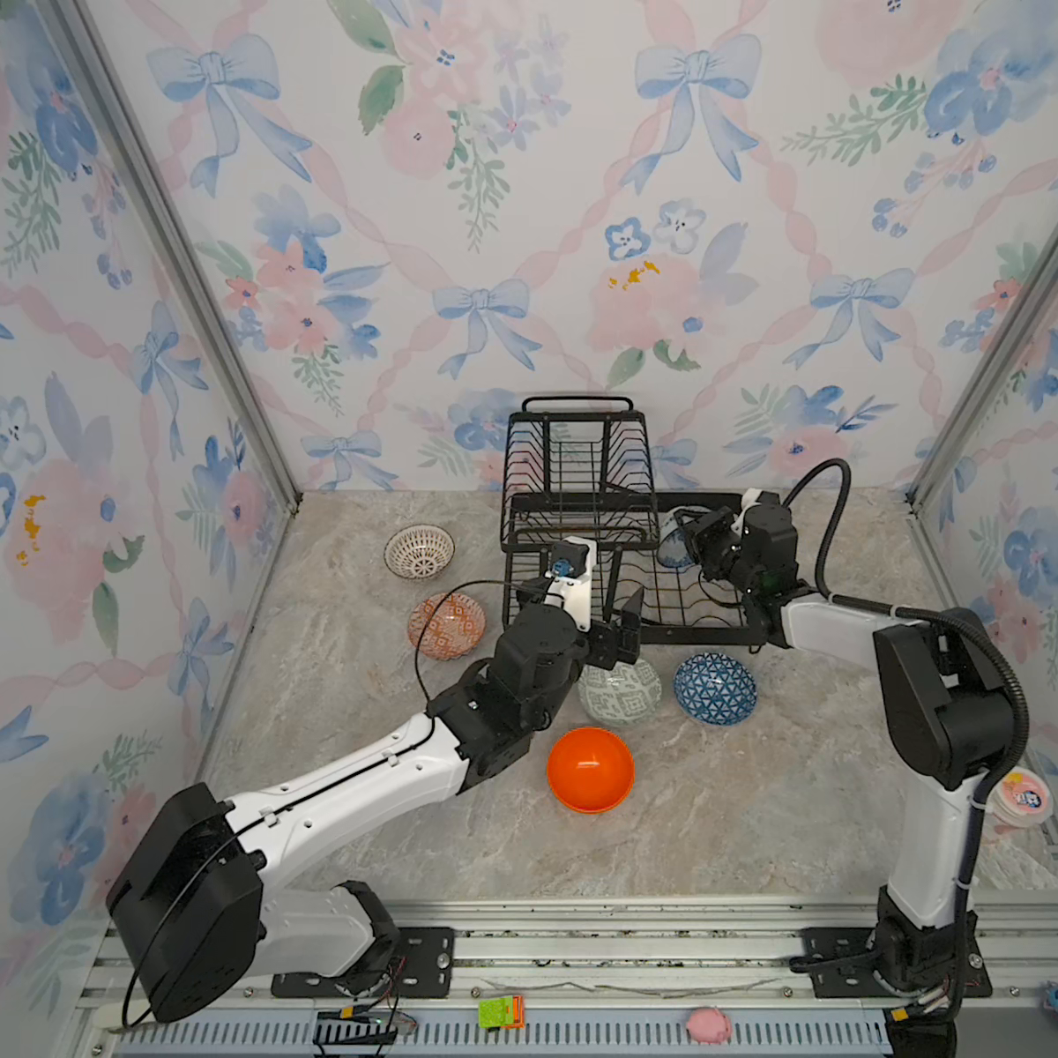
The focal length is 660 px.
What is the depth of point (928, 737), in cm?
53.4
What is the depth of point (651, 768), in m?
0.91
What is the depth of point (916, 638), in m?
0.56
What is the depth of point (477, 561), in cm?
112.4
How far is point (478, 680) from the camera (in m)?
0.62
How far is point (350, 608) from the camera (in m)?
1.07
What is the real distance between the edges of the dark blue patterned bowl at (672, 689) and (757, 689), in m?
0.12
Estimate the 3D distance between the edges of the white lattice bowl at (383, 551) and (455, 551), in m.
0.12
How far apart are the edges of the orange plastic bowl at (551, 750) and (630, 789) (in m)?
0.11
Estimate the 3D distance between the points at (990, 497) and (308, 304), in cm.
109.7
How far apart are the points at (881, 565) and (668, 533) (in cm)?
41.8
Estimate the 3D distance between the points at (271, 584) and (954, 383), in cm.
120.6
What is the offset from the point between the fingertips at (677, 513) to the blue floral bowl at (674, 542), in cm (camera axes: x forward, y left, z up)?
-1.0, 0.7, -4.4
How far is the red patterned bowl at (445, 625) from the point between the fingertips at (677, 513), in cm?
39.8
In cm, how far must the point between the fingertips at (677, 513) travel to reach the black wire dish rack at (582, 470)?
15.6
